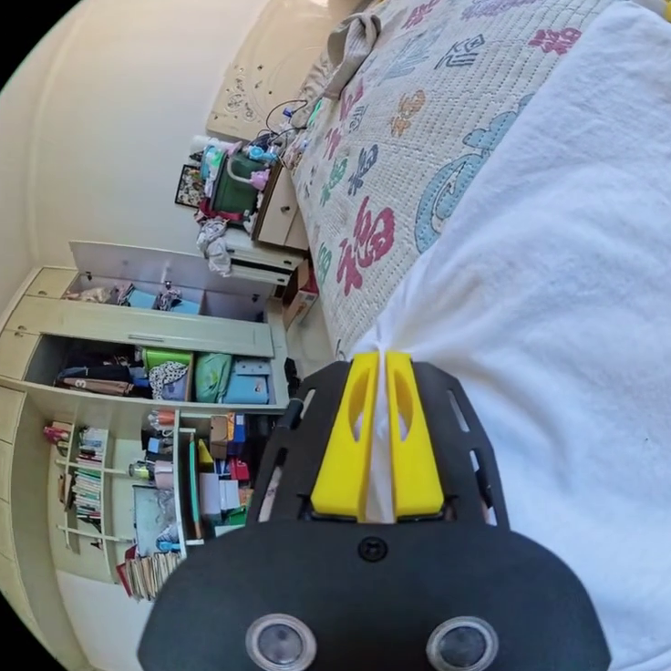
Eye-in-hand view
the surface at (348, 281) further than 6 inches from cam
yes
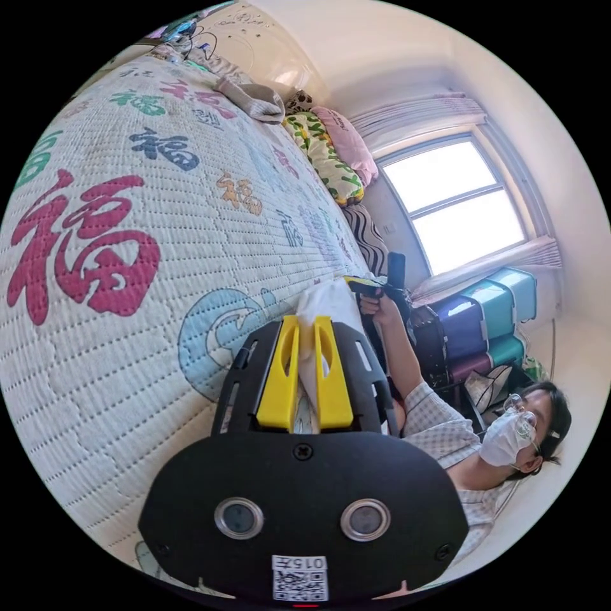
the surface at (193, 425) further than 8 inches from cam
no
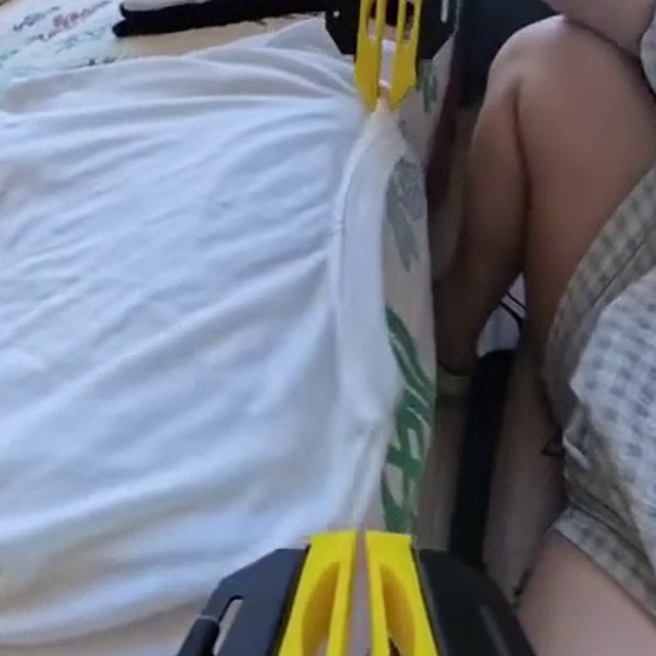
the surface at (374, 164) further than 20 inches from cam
no
